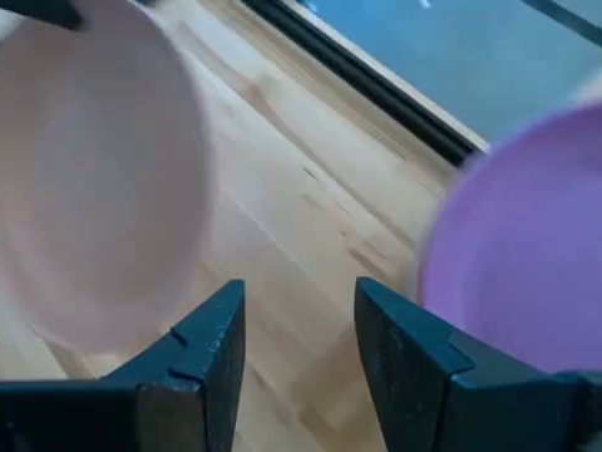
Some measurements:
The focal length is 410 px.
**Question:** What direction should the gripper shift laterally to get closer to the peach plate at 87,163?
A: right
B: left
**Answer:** B

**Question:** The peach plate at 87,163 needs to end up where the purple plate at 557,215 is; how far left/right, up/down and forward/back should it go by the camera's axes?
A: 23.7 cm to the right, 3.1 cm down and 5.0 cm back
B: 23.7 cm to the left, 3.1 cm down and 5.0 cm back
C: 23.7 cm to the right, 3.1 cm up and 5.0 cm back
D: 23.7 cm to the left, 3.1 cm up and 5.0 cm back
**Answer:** A

